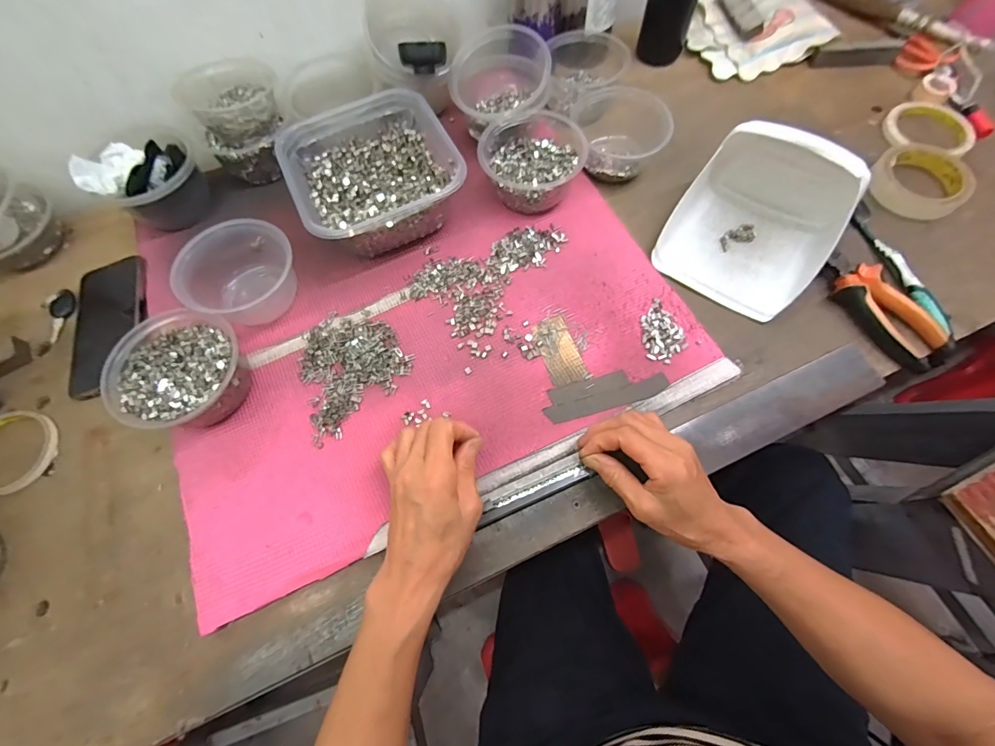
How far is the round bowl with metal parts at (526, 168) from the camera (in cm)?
48.8
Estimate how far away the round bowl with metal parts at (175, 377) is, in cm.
39.9
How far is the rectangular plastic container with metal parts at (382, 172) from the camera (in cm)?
48.0
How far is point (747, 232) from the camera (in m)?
0.400
